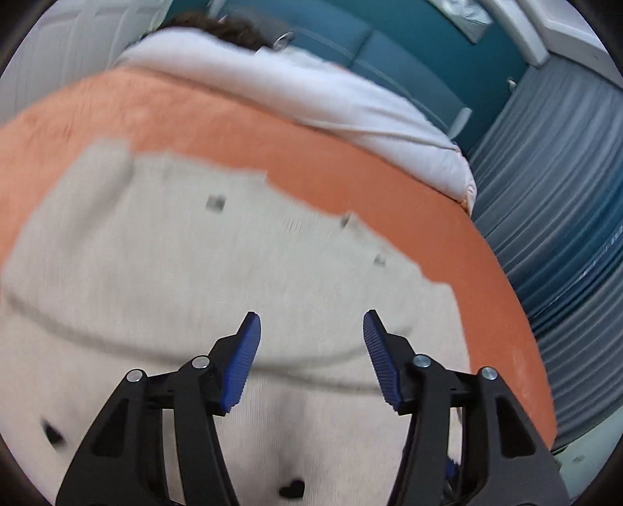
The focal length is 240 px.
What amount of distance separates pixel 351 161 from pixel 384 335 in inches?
22.57

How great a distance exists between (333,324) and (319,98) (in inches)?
24.78

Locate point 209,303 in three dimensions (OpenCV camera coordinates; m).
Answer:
(-0.076, 0.038, 0.167)

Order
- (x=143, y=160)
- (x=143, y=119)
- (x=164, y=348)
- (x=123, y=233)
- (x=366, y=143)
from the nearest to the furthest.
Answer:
(x=164, y=348)
(x=123, y=233)
(x=143, y=160)
(x=143, y=119)
(x=366, y=143)

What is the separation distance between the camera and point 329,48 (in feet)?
3.401

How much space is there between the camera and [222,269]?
19.2cm

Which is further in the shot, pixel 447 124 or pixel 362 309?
pixel 447 124

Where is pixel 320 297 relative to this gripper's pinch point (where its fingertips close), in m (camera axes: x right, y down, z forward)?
(0.010, 0.008, 0.097)

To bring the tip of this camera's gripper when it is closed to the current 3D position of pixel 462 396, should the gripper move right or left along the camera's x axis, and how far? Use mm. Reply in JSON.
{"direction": "right", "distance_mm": 53}

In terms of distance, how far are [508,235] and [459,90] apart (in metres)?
1.164

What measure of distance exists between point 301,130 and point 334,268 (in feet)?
1.531

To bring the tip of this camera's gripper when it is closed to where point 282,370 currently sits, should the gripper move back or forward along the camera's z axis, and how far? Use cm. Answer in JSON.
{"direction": "forward", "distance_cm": 3.2}

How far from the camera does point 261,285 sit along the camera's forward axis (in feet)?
0.665

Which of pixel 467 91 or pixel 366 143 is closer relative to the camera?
pixel 366 143

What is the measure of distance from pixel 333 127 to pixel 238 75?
322mm

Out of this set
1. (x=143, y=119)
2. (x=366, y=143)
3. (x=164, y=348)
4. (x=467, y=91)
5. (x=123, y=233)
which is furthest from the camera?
(x=467, y=91)

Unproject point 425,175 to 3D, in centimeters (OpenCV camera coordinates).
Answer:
(50.5, -34.0, 91.9)

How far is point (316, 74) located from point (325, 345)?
0.748 meters

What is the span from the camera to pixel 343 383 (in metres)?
0.178

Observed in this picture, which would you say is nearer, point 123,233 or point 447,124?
point 123,233

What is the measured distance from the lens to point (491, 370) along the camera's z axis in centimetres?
6.1

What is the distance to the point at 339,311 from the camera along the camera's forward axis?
228mm

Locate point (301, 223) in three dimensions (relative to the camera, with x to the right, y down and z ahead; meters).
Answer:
(-0.011, -0.036, 0.288)

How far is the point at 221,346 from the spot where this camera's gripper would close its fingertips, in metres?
0.057

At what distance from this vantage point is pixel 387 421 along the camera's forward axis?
168 mm

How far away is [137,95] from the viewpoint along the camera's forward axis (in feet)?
1.049

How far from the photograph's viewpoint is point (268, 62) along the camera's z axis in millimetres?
509
